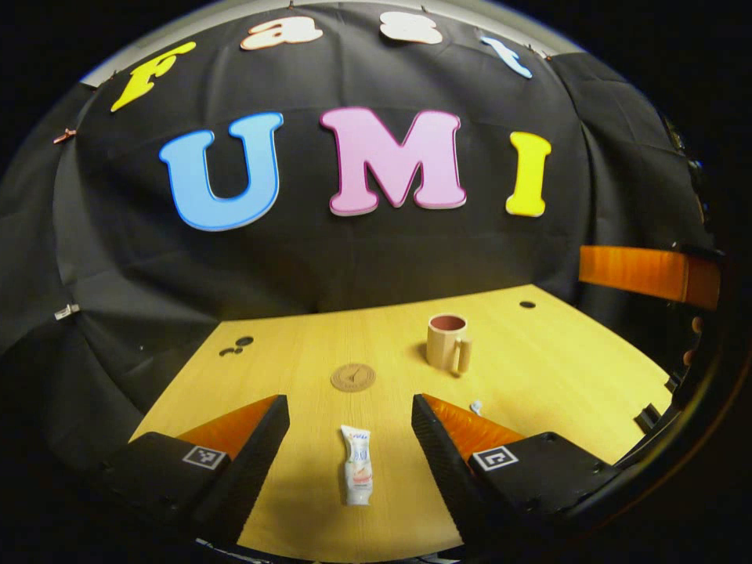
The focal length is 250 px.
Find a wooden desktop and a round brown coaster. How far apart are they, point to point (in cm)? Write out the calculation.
Wooden desktop: at (557, 377), depth ≈ 33.7 cm
Round brown coaster: at (354, 378), depth ≈ 45.0 cm
Gap across the image ≈ 39.2 cm
Depth gap = 45.0 - 33.7 = 11.3 cm
Distance = √(gap across the image² + depth gap²) = √(39.2² + 11.3²) = 40.8 cm
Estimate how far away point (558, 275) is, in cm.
69.6
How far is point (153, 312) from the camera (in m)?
0.591
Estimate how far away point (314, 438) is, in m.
0.316
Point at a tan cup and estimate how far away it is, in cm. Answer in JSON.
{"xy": [448, 341], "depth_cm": 42.4}
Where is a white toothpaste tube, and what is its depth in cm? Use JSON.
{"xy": [357, 465], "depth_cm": 24.7}
